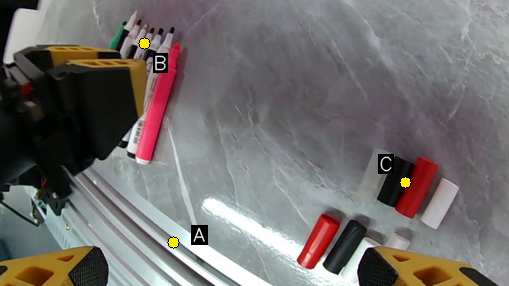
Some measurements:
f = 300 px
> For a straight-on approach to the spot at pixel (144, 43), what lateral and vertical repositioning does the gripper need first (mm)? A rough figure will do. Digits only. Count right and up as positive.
(-95, 15)
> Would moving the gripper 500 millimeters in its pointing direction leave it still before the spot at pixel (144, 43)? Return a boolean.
false
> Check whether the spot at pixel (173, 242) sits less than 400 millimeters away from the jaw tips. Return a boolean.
true
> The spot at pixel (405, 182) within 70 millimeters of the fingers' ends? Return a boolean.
false
